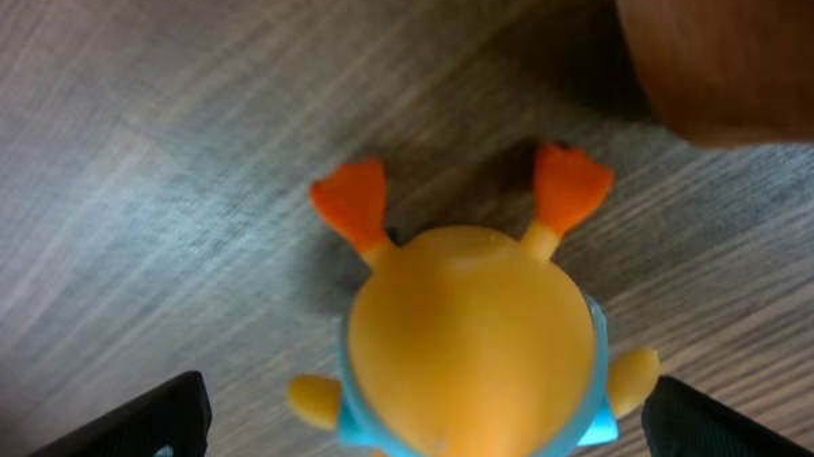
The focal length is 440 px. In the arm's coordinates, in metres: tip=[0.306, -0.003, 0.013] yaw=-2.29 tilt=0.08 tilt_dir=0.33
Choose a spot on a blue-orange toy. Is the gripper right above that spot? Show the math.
Blue-orange toy: at (480, 388)
Where the gripper would land: (436, 327)
Gap right in the picture ≈ 0.010 m
Gap up in the picture ≈ 0.021 m, after correcting for the viewing angle (in raw pixels, the point is below the landing spot)
Picture right, in the arm's axes = (cos(yaw), sin(yaw)) = (cos(-2.29), sin(-2.29)) = (-0.659, -0.752)
Picture up, in the arm's axes = (-sin(yaw), cos(yaw)) = (0.752, -0.659)
Move = gap right × picture right + gap up × picture up = 0.010 × (-0.659, -0.752) + 0.021 × (0.752, -0.659) = (0.009, -0.021) m
Target = tip + move = (0.306, -0.003) + (0.009, -0.021) = (0.315, -0.024) m
Length of the move = √(0.009² + (-0.021)²) = 0.023 m
Lined up (within 0.02 m)? 0.023 ≥ 0.02, so no
